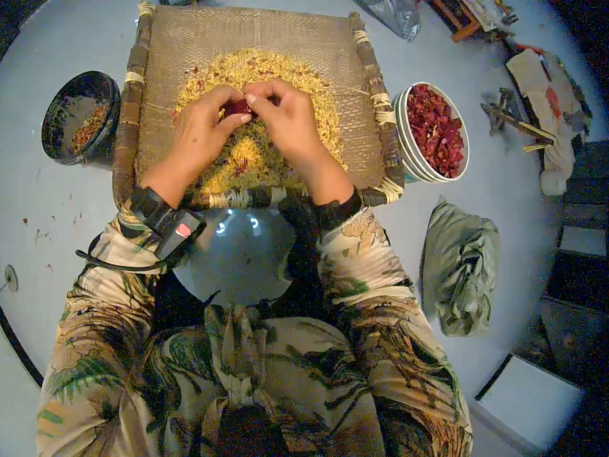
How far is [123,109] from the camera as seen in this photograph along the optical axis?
0.33 metres

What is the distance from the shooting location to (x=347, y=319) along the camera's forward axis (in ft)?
0.88

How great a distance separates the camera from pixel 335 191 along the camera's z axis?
274mm

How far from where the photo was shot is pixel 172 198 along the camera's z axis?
241 millimetres

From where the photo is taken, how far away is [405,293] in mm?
277

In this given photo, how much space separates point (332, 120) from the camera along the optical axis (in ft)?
1.66

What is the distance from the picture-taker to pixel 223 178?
443mm

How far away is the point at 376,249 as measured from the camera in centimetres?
29.0

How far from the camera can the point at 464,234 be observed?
788mm
